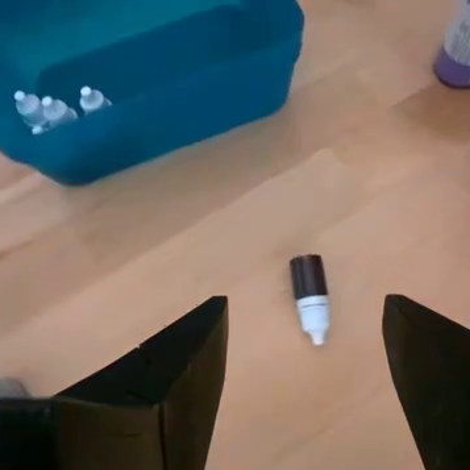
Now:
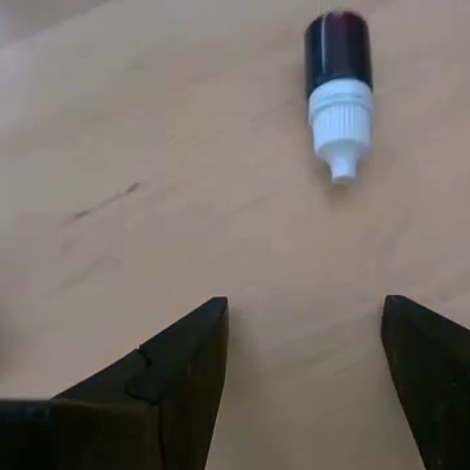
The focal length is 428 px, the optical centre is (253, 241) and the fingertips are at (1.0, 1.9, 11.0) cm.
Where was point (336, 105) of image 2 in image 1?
[312, 310]
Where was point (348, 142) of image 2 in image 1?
[319, 329]
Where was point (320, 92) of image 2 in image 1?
[303, 303]
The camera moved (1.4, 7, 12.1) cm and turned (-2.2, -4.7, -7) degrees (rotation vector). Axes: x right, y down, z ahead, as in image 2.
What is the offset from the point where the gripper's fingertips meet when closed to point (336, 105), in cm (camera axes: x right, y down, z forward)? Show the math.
Same point in image 1: (312, 310)
Lens distortion: small
With the camera's turn undone = (312, 310) rotated by (2.2, 4.7, 7) degrees = (340, 303)
Shift in y = 303 - 105 = 198 px
Pixels from centre = 303 - 241 = 62 px
Depth = (focal length · move down - pixels from centre · move ahead) / shift = (428 · 7 - 62 · 12.1) / 198 = (2996 - 750.2) / 198 = 2245.8 / 198 = 11.3 cm
Right of the camera = (x - centre x) · depth / focal length = (336 - 253) · 11.3 / 428 = 2.2 cm
Down from the camera = (y - centre y) · depth / focal length = (105 - 241) · 11.3 / 428 = -3.6 cm
From the fingertips = (right, down, depth) - fingertips = (2.2, -3.6, 11.3) - (1.0, 1.9, 11.0) = (1.2, -5.5, 0.3) cm
Between the fingers? no
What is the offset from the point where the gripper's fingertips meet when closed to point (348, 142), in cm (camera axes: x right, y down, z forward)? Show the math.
Same point in image 1: (319, 329)
Lens distortion: small
With the camera's turn undone = (319, 329) rotated by (2.2, 4.7, 7) degrees = (344, 323)
Shift in y = 323 - 142 = 181 px
Pixels from centre = 323 - 241 = 82 px
Depth = (focal length · move down - pixels from centre · move ahead) / shift = (428 · 7 - 82 · 12.1) / 181 = (2996 - 992.2) / 181 = 2003.8 / 181 = 11.1 cm
Right of the camera = (x - centre x) · depth / focal length = (348 - 253) · 11.1 / 428 = 2.5 cm
Down from the camera = (y - centre y) · depth / focal length = (142 - 241) · 11.1 / 428 = -2.6 cm
From the fingertips = (right, down, depth) - fingertips = (2.5, -2.6, 11.1) - (1.0, 1.9, 11.0) = (1.5, -4.5, 0.1) cm
Between the fingers? no
